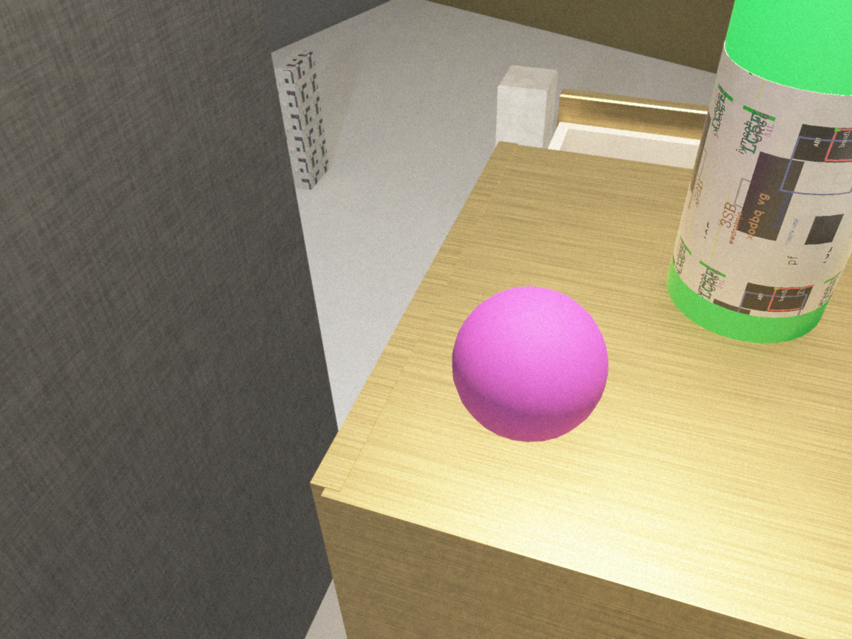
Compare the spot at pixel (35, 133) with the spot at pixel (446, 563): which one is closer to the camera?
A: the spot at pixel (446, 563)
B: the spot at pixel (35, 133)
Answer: A
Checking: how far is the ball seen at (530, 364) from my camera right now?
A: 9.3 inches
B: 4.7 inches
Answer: A
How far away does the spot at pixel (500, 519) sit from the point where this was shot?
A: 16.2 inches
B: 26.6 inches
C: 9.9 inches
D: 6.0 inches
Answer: C
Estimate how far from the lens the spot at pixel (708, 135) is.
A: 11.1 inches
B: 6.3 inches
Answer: A
